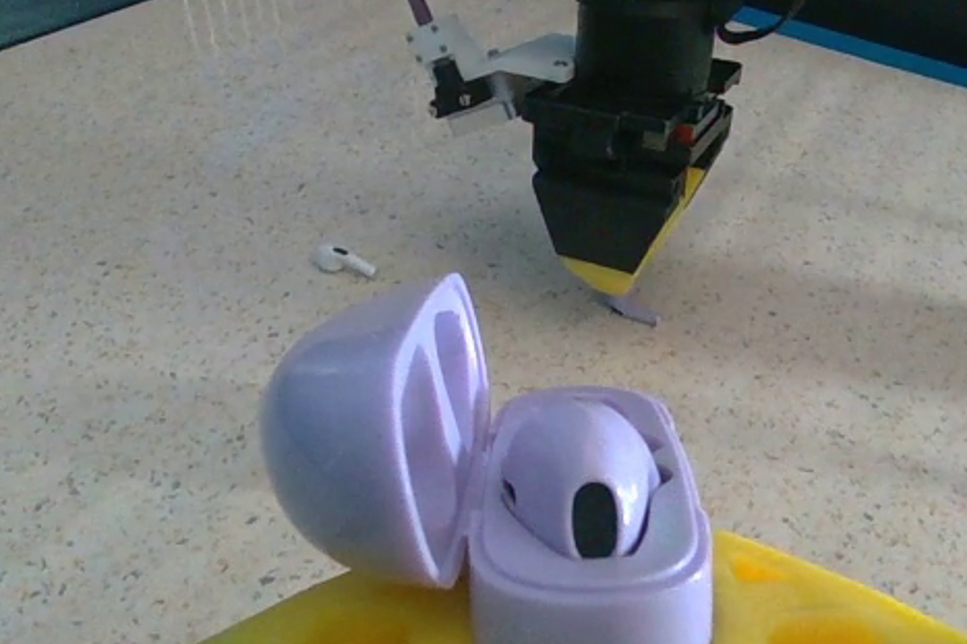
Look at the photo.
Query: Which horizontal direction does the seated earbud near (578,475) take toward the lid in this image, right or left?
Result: left
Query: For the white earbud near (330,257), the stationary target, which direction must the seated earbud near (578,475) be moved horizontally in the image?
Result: left
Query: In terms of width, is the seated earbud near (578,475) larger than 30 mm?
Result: no
